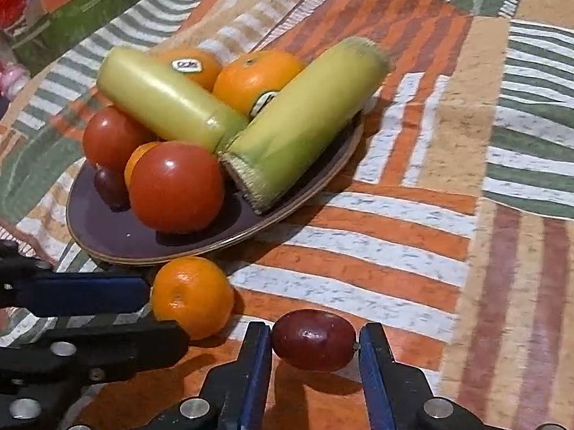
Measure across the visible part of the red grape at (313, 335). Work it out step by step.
Actual size ≈ 2.0 cm
Edges: (313, 308), (313, 372)
Size in pixels = 372 - 308 = 64 px
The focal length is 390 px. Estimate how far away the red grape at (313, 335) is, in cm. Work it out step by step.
Depth = focal length * actual size / size in pixels = 390 * 2.0 / 64 = 12.2 cm
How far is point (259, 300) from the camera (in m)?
0.16
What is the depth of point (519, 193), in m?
0.18
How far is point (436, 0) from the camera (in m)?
0.33
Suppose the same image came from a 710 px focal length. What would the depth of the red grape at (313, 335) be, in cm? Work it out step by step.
Depth = focal length * actual size / size in pixels = 710 * 2.0 / 64 = 22.2 cm
